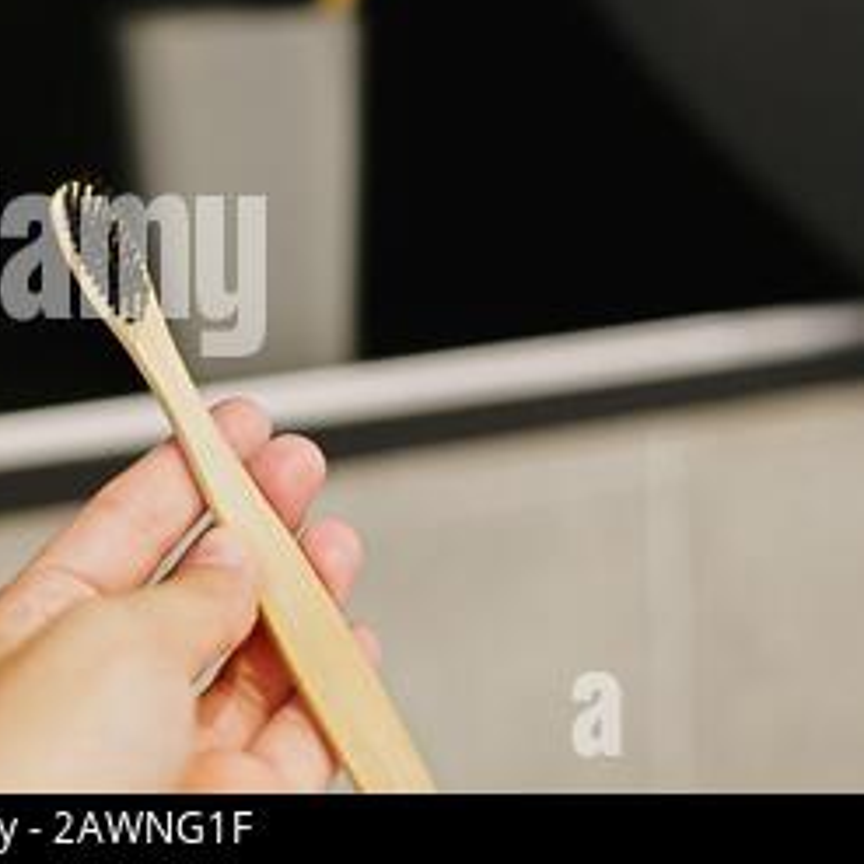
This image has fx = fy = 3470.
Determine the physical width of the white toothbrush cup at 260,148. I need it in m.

0.064 m

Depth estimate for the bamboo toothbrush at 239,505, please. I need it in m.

0.716 m

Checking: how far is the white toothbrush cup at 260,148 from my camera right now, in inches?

39.9 in

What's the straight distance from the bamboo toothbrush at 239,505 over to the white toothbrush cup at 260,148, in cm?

31.2 cm

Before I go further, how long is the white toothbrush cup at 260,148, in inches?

4.2 in

